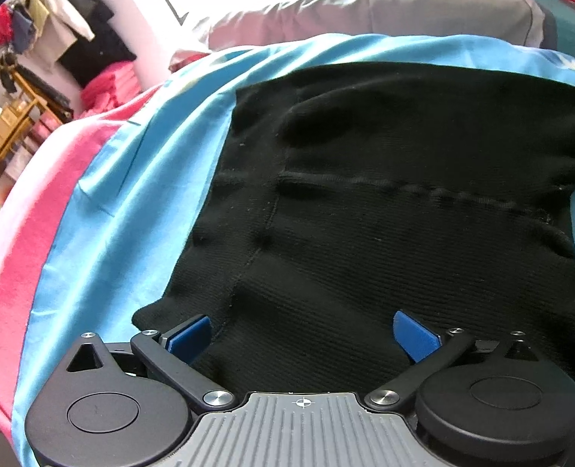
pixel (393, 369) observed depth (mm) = 111
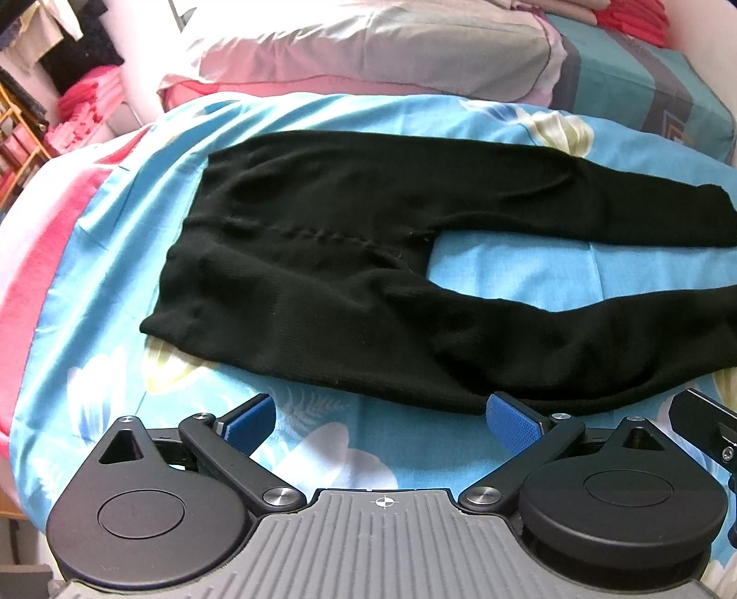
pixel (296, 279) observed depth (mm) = 296
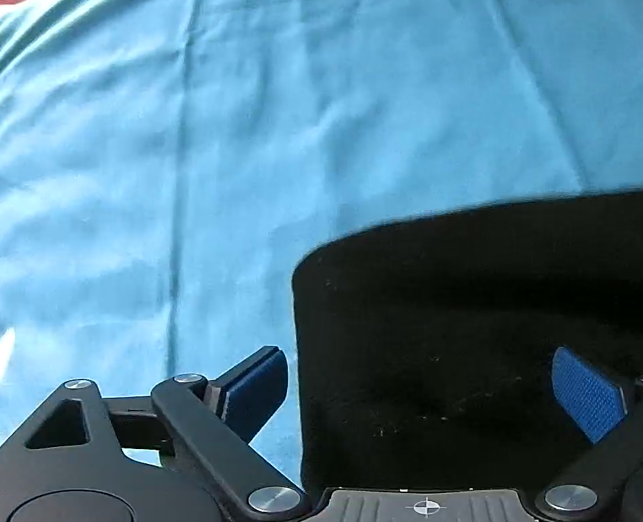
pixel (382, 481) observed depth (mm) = 138
